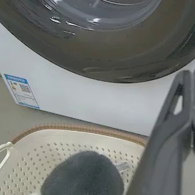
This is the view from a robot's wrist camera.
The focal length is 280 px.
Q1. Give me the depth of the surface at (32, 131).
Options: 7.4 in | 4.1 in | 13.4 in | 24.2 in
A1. 24.2 in

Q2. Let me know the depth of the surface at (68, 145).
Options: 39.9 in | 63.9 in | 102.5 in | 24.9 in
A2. 24.9 in

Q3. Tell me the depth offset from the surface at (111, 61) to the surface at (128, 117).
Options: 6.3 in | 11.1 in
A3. 6.3 in

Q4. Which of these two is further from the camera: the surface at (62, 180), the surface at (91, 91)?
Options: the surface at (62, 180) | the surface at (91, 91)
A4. the surface at (91, 91)

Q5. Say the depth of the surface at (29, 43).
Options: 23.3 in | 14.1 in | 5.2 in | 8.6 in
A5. 23.3 in

